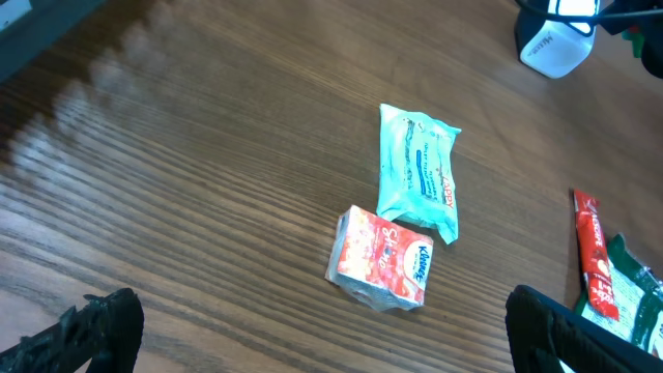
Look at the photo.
pixel x=113, y=42 z-depth ... 26.0 centimetres
camera range gap pixel x=501, y=109 over pixel x=500, y=232 ... 9.3 centimetres
range to pixel x=596, y=341 ... 6.3 centimetres
pixel x=291, y=60 range from camera ... 32.5 centimetres
pixel x=281, y=349 depth (from camera) ... 21.7 centimetres
lens-to-pixel x=404, y=30 distance ... 42.0 centimetres
line length pixel x=501, y=109 to pixel x=281, y=349 ... 38.9 centimetres
